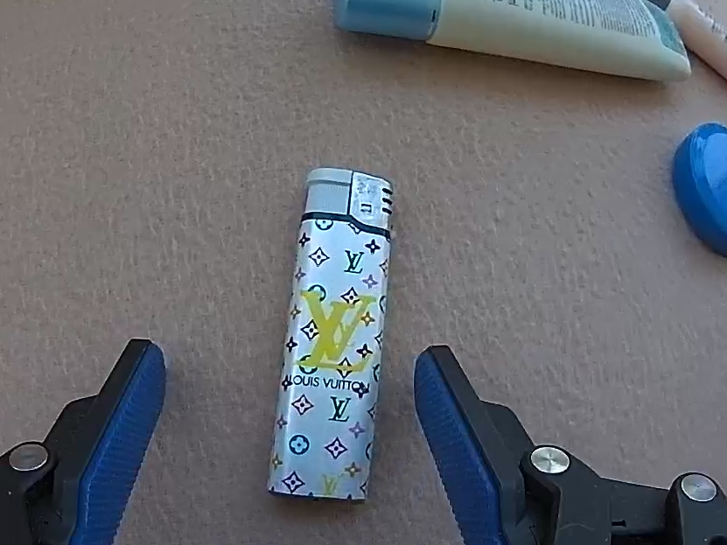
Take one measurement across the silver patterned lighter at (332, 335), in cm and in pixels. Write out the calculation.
Real span ~ 2.3 cm
Opposite edges: (287, 330), (382, 341)
Span in pixels = sqrt((382 - 287)**2 + (341 - 330)**2) = 96 px
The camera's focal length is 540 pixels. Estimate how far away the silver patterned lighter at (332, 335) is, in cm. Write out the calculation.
Distance = focal length * real span / span in pixels = 540 * 2.3 / 96 = 12.9 cm
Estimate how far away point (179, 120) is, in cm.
15.6
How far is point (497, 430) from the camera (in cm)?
8.6
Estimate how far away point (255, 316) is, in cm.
13.4
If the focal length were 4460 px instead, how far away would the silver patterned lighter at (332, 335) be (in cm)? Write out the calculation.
Distance = focal length * real span / span in pixels = 4460 * 2.3 / 96 = 106.9 cm
